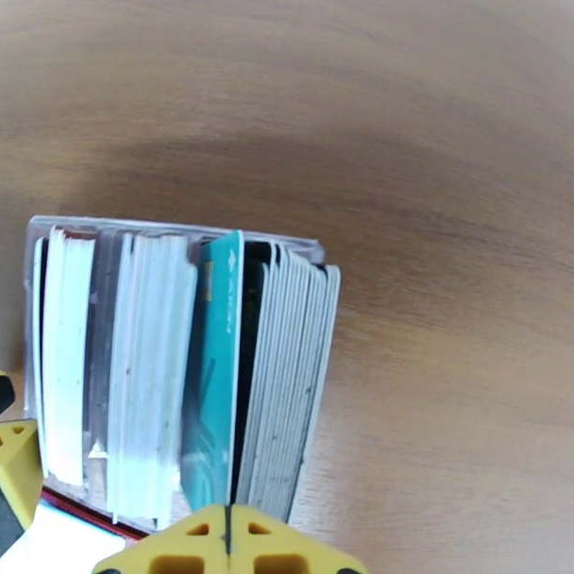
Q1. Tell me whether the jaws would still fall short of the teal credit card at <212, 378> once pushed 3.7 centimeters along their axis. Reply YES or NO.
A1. NO

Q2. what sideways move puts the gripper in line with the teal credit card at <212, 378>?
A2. left by 0.9 centimeters

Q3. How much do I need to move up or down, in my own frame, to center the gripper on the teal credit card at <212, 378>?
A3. up by 2.6 centimeters

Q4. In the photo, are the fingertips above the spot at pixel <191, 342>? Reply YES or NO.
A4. NO

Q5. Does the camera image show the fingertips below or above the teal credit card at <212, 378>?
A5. below

